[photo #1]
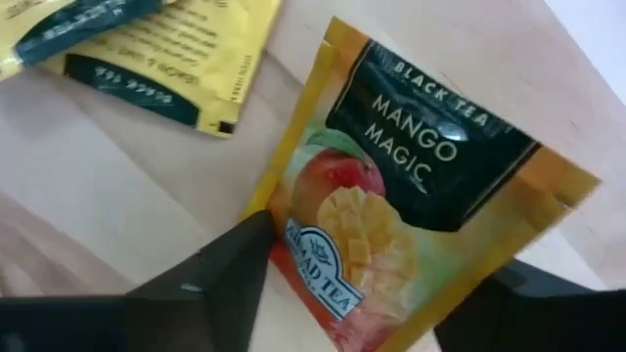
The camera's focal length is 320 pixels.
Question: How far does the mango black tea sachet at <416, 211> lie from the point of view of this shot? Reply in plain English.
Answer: Estimated at 0.061 m.

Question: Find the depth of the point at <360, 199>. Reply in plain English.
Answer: Depth: 0.068 m.

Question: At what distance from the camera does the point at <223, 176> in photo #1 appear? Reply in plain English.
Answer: The point at <223, 176> in photo #1 sits about 0.082 m away.

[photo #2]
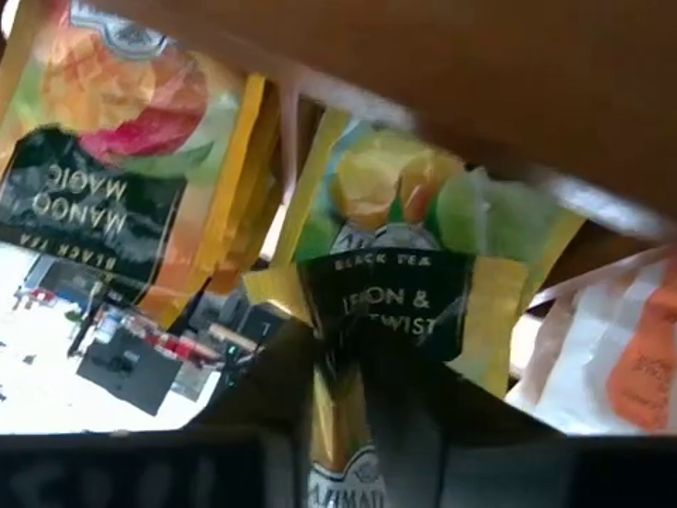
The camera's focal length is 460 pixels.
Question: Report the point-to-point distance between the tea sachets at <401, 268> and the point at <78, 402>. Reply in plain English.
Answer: 4.333 m or so.

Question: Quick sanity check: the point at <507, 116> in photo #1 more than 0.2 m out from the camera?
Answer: No.

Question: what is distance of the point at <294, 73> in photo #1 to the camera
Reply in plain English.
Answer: 0.078 m from the camera.

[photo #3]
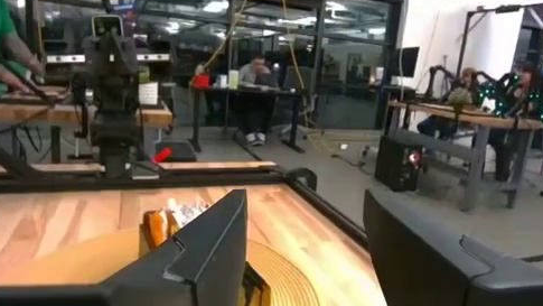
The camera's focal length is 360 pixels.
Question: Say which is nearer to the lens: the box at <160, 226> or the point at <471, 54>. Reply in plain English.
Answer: That's the box at <160, 226>.

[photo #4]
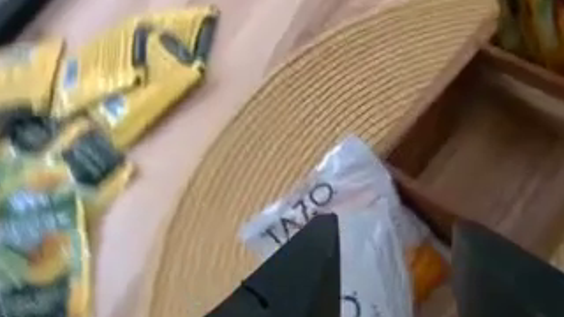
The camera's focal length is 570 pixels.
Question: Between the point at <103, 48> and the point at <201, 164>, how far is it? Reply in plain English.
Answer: Around 0.132 m, point to point.

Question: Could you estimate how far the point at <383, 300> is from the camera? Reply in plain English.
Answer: That's 0.201 m.

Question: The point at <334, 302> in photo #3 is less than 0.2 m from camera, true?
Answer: No.

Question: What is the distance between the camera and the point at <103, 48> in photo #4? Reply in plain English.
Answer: The point at <103, 48> in photo #4 sits about 0.410 m away.

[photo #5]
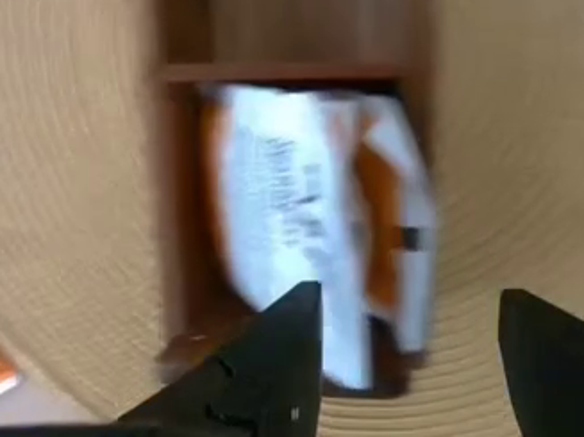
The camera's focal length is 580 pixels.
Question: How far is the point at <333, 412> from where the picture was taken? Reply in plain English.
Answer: It's about 0.226 m away.

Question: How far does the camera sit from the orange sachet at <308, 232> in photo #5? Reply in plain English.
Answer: About 0.130 m from the camera.

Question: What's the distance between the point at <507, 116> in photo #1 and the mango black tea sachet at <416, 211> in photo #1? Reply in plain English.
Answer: Around 0.045 m, point to point.

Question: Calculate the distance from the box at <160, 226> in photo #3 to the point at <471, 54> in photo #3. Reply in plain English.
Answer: Roughly 4.797 m in a straight line.

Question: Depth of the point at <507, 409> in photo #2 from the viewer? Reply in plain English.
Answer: Around 0.067 m.

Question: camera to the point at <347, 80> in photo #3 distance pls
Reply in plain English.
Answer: The camera is 5.475 m from the point at <347, 80> in photo #3.

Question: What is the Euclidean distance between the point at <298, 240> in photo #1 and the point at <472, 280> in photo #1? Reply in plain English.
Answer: Estimated: 0.040 m.

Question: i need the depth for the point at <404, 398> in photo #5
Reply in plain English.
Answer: 0.216 m, roughly.

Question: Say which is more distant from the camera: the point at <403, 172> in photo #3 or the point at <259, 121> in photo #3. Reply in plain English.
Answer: It would be the point at <259, 121> in photo #3.

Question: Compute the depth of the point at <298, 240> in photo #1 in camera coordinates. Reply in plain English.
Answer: About 0.079 m from the camera.

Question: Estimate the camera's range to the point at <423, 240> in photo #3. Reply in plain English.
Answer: About 0.073 m.

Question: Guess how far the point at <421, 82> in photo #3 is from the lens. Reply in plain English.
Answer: Approximately 4.248 m.

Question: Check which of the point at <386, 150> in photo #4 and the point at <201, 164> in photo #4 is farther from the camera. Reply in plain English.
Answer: The point at <201, 164> in photo #4.

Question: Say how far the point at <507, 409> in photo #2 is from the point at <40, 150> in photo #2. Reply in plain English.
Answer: Best guess: 0.108 m.

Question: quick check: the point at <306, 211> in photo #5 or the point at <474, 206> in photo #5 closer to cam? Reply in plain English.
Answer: the point at <306, 211> in photo #5

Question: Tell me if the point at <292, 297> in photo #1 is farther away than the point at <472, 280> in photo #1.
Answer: Yes.

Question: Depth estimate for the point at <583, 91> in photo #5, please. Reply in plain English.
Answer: 0.175 m or so.

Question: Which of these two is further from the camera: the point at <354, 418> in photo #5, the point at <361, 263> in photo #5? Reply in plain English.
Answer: The point at <354, 418> in photo #5 is deeper.

